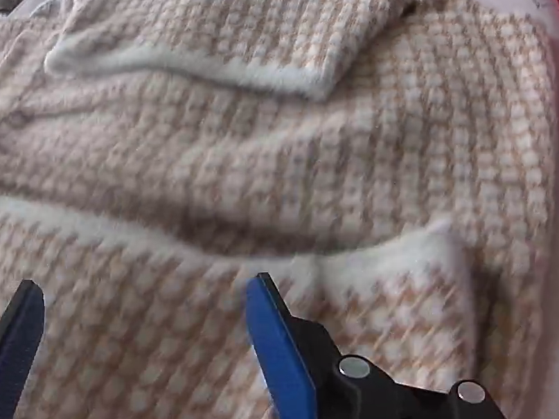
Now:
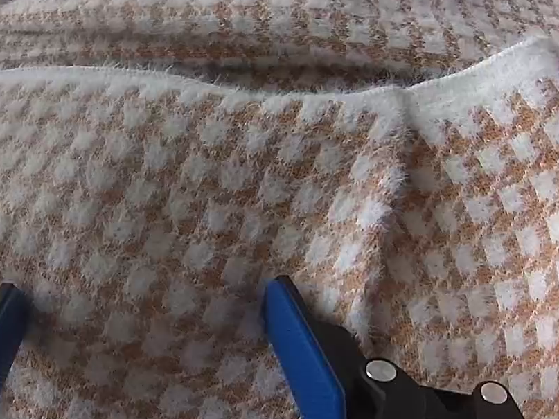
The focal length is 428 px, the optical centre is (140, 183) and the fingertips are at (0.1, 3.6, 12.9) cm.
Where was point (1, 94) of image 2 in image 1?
[23, 231]
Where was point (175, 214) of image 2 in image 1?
[141, 344]
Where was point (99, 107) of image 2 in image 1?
[94, 259]
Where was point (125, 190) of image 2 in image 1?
[108, 325]
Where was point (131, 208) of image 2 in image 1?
[112, 338]
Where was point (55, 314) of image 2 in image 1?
[57, 406]
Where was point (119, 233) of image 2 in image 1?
[103, 354]
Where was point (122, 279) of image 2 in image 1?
[103, 385]
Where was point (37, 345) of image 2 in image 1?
out of view
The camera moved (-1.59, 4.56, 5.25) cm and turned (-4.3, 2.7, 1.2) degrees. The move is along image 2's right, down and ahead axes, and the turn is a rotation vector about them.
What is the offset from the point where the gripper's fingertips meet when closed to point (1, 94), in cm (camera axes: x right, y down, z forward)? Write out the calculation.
In image 1: (23, 231)
Lens distortion: small
Without the rotation = (23, 231) rotated by (4.3, -2.7, -1.2) degrees = (2, 202)
Disparity in y = 202 − 94 = 108 px
Pixels from centre = 202 − 183 = 19 px
Depth = (focal length × move down − pixels from centre × move ahead) ÷ disparity = (428 × 4.56 − 19 × 5.25) ÷ 108 = (1951.68 − 99.75) ÷ 108 = 1851.93 ÷ 108 = 17.1 cm
Right of the camera ≈ -5.9 cm
Down from the camera ≈ -3.7 cm
From the fingertips = (right, down, depth) − fingertips = (-5.9, -3.7, 17.1) − (0.1, 3.6, 12.9) = (-6.0, -7.3, 4.2) cm
Between the fingers? no
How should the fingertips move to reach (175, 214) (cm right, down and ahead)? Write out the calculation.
In image 1: (141, 344)
Lens distortion: too large to triangulate
Depth by eye ≈ 11.8 cm
Right of the camera = (x − centre x) × depth ÷ focal length = (175 − 140) × 11.8 ÷ 428 = 1.0 cm
Down from the camera = (y − centre y) × depth ÷ focal length = (214 − 183) × 11.8 ÷ 428 = 0.9 cm
From the fingertips = (right, down, depth) − fingertips = (1.0, 0.9, 11.8) − (0.1, 3.6, 12.9) = (0.9, -2.7, -1.1) cm
Between the fingers? no
